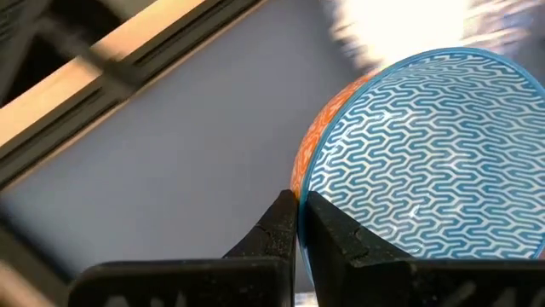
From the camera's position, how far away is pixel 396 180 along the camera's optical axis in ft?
0.437

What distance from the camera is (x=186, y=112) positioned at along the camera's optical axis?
24.1 centimetres

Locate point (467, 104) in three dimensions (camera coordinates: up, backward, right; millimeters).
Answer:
(24, -127, 89)

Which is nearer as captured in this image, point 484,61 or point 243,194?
point 484,61

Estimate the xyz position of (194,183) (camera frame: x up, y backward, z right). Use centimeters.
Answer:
(-2.5, -24.8, -7.2)

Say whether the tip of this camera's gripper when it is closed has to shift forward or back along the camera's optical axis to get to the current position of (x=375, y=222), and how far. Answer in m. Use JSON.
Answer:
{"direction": "forward", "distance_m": 0.022}

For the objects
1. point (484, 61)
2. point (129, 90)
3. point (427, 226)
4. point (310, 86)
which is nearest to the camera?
point (484, 61)

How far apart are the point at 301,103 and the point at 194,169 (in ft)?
0.376

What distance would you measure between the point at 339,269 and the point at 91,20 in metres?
0.258

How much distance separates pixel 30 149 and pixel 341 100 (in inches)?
9.62

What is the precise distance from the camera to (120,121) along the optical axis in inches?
9.16

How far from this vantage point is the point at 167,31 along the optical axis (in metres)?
0.222

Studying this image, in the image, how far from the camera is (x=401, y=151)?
13.2 cm

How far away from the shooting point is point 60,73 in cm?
20.6

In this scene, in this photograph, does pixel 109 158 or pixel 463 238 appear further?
pixel 109 158

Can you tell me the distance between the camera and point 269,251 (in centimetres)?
6.1

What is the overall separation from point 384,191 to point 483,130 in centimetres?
5.5

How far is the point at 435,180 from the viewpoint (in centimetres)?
13.5

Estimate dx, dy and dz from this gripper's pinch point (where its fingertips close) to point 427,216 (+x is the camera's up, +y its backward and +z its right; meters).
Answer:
(-0.010, -0.025, 0.064)

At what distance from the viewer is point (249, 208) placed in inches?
10.20

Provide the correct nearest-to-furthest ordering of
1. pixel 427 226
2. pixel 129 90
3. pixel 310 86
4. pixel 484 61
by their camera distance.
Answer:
1. pixel 484 61
2. pixel 427 226
3. pixel 129 90
4. pixel 310 86

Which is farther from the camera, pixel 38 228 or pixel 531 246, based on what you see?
pixel 38 228

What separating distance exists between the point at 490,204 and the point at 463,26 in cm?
21.2

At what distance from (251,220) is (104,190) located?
13.1 cm

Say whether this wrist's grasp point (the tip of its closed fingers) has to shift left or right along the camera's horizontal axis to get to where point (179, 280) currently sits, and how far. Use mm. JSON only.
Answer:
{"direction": "left", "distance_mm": 22}

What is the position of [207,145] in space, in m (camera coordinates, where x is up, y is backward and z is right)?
(0.010, -0.247, -0.061)

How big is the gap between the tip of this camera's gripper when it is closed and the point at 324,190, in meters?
0.019
